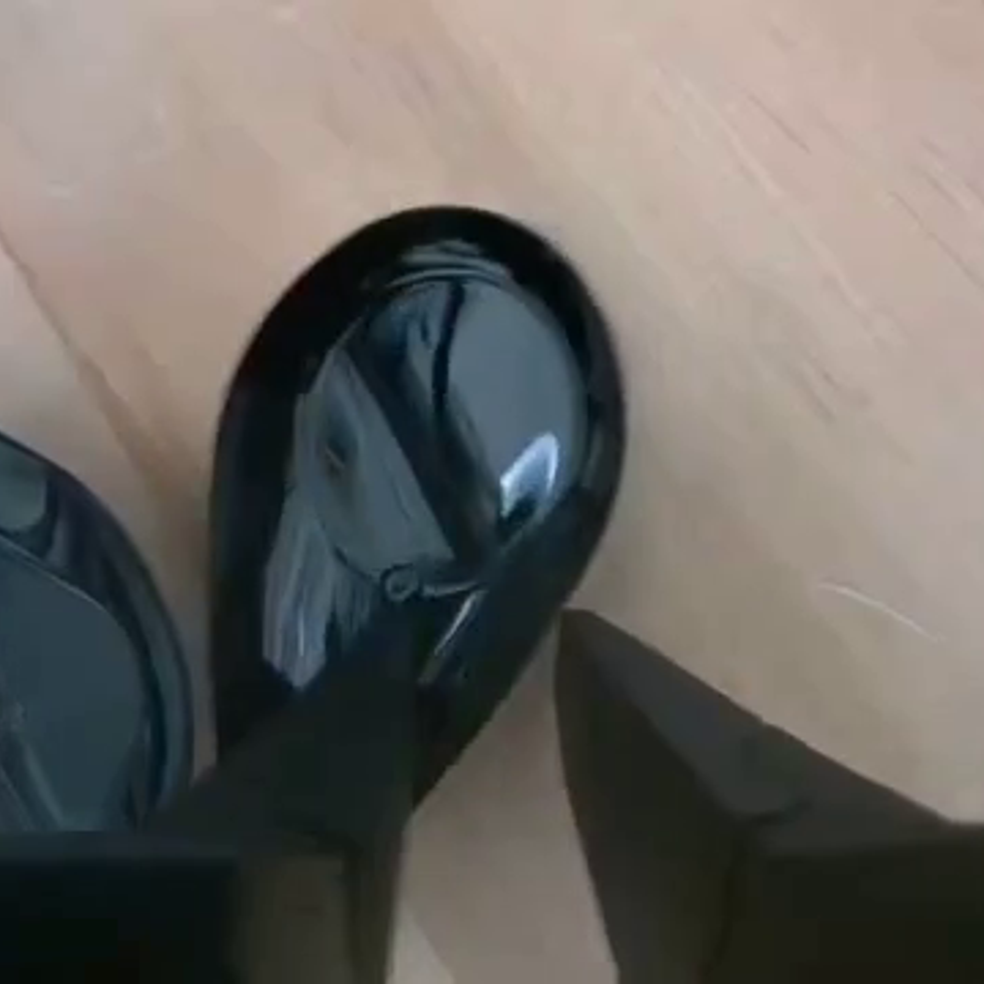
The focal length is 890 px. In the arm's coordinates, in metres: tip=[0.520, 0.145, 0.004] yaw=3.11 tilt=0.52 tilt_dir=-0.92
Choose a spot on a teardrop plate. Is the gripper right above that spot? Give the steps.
Teardrop plate: at (427, 468)
Where the gripper would land: (491, 648)
Gap right in the image ~ -0.005 m
Gap up in the image ~ 0.022 m
Image right, in the arm's axes = (cos(yaw), sin(yaw)) = (cos(3.11), sin(3.11)) = (-1.000, 0.032)
Image up, in the arm's axes = (-sin(yaw), cos(yaw)) = (-0.032, -1.000)
Move = gap right * image right + gap up * image up = -0.005 * (-1.000, 0.032) + 0.022 * (-0.032, -1.000) = (0.004, -0.022) m
Target = tip + move = (0.520, 0.145) + (0.004, -0.022) = (0.524, 0.123) m
Distance to move = sqrt(0.004**2 + (-0.022)**2) = 0.022 m
Lined up (within 0.02 m)? 0.022 >= 0.02, so no
